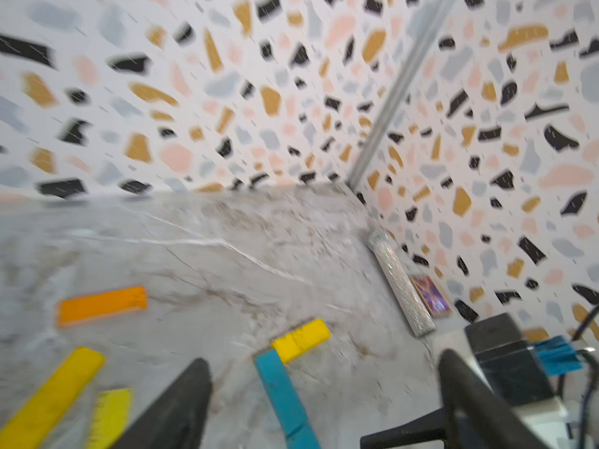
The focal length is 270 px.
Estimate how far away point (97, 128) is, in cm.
40.9
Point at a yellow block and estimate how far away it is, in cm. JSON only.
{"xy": [87, 362], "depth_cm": 28.8}
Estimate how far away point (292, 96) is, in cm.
55.1
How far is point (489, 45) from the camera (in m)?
0.524
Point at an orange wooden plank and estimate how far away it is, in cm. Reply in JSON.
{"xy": [79, 310], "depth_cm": 32.0}
